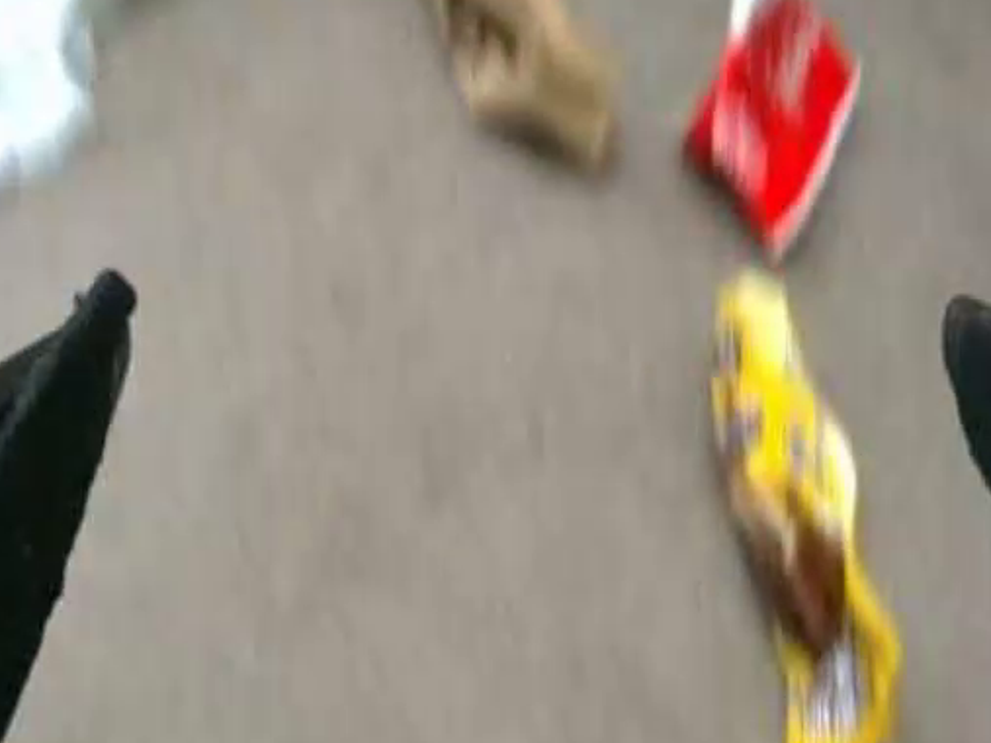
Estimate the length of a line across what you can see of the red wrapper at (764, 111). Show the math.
Physical size ≈ 8.3 cm
Edge pixels: (711, 85), (837, 148)
Size in the image = √((837 - 711)² + (148 - 85)²) = 141 px
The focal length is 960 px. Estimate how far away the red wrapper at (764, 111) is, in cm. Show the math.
Distance from the camera = focal length × physical size / size in the image = 960 × 8.3 / 141 = 56.5 cm
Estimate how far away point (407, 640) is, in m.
0.351
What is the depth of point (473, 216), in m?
0.484
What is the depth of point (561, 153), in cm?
52.6
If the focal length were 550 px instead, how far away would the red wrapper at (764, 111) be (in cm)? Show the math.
Distance from the camera = focal length × physical size / size in the image = 550 × 8.3 / 141 = 32.4 cm
